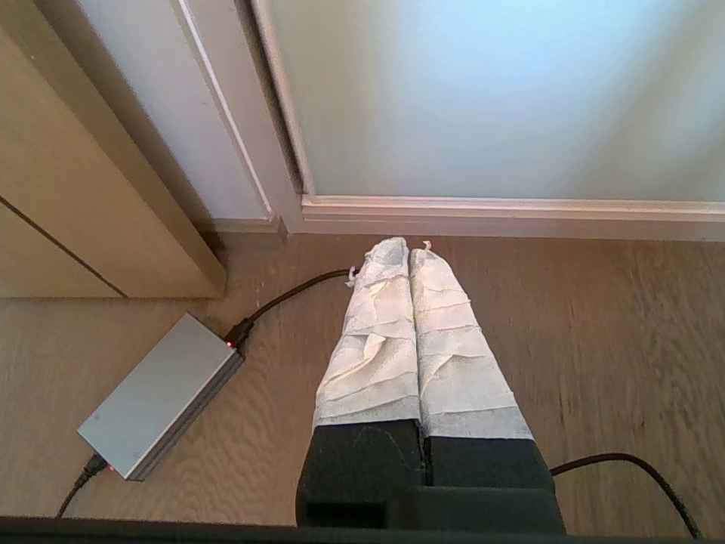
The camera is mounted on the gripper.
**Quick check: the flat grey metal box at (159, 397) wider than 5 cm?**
yes

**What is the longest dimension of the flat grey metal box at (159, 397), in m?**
0.215 m

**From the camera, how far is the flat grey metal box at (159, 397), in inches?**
26.3 in

